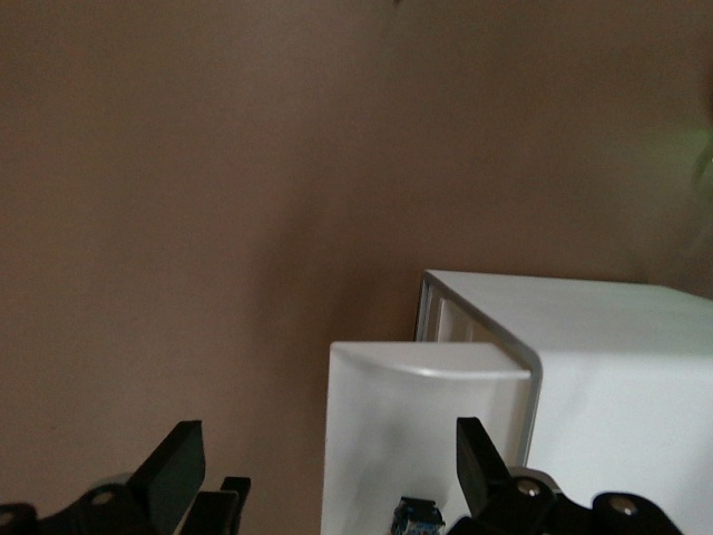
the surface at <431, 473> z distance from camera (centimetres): 36
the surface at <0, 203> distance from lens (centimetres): 47
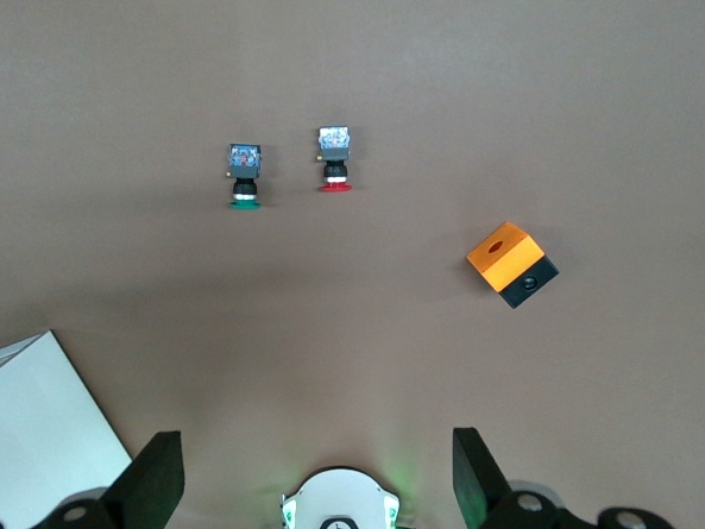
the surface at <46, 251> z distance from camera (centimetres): 61
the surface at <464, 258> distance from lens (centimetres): 63
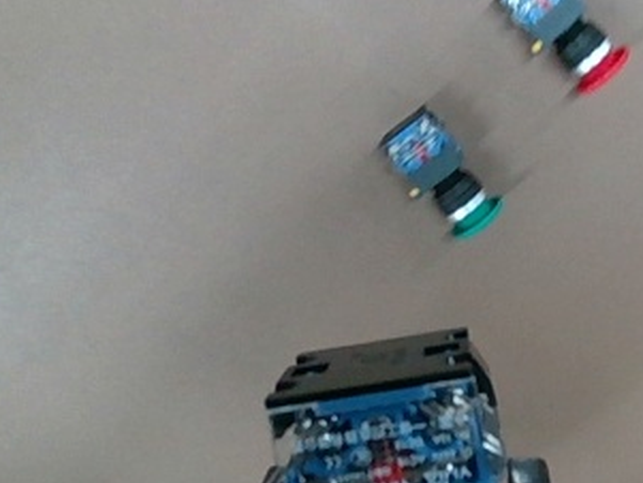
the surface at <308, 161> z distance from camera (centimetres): 52
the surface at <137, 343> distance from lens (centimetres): 59
